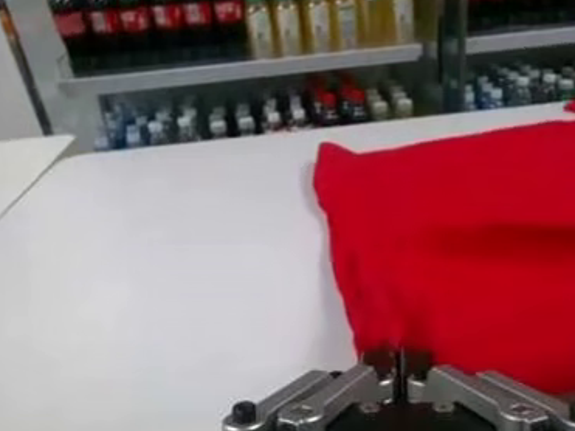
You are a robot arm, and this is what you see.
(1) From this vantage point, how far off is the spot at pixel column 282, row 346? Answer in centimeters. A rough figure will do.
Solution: 30 cm
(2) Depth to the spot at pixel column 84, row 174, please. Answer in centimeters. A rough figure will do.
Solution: 56 cm
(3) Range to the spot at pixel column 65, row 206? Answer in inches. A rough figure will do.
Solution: 20 in
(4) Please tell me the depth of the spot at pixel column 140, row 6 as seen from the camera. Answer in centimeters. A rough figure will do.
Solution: 127 cm
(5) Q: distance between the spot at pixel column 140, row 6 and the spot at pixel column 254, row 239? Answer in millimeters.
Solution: 1047 mm
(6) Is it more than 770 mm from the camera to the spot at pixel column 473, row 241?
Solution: no
